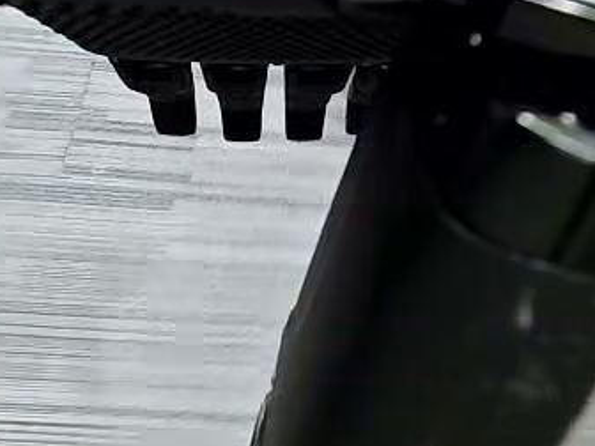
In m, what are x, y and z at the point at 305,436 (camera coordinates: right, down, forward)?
(0.001, 0.026, 0.066)

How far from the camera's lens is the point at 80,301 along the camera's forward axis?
0.670m

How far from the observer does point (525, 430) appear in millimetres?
55

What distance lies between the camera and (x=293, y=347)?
68 millimetres

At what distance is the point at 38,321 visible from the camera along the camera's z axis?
2.134ft

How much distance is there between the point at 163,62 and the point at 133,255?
0.645 meters

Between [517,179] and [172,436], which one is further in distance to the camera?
[172,436]

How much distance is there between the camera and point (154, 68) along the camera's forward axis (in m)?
0.113

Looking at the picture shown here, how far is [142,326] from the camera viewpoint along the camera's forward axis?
666 millimetres

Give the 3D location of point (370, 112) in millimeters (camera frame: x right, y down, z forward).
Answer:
(8, -12, 56)

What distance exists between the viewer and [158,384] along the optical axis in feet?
2.081

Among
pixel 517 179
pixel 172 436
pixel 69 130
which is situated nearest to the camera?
pixel 517 179

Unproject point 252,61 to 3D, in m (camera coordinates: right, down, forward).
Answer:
(-0.007, -0.026, 0.086)

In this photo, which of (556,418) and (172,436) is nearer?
(556,418)

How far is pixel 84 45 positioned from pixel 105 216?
2.274 ft

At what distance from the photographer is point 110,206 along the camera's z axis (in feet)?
2.445

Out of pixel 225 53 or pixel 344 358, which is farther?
pixel 225 53

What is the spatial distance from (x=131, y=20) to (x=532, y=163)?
0.050 meters

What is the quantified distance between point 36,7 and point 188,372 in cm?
62.4

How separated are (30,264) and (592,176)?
0.740 m

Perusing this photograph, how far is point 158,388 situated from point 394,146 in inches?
25.05

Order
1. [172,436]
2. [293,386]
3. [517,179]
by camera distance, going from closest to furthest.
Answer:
[517,179]
[293,386]
[172,436]

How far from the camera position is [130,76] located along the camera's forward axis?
0.412 ft
